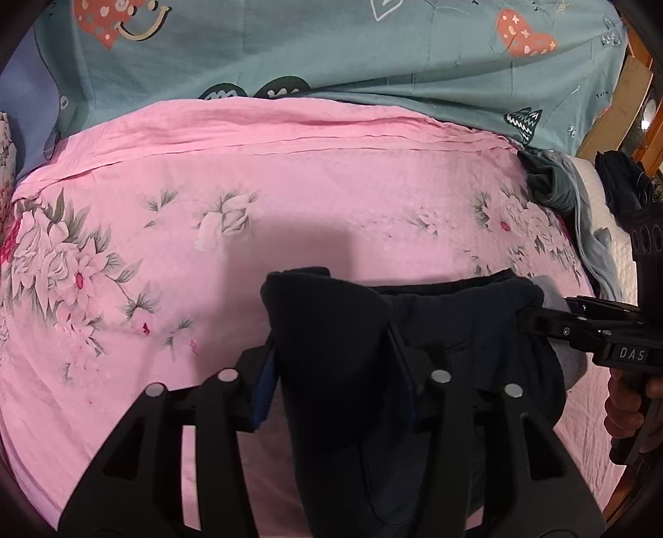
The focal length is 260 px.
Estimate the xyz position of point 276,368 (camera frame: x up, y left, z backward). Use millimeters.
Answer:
(-43, 23, -96)

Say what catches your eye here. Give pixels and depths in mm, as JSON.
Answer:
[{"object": "dark navy pants", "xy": [456, 327], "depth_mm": 123}, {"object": "pink floral bedspread", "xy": [290, 199], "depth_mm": 212}]

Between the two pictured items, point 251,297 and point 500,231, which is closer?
point 251,297

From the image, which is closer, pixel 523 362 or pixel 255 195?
pixel 523 362

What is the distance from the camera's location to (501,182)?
313 millimetres

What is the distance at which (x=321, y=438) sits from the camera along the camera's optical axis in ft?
0.30

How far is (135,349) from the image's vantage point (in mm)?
129

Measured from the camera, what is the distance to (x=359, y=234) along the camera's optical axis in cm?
21.0

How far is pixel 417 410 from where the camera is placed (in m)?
0.06

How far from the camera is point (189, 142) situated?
0.21 meters

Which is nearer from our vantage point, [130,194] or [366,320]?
[366,320]

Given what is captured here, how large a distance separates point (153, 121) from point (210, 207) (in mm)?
129

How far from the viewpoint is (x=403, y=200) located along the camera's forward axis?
9.48 inches

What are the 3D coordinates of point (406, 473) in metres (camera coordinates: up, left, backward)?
(-0.103, -0.037, -0.088)

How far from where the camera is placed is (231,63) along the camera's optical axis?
0.23m

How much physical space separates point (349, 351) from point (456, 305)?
0.236 ft

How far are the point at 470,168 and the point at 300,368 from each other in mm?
342

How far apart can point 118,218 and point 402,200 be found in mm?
273
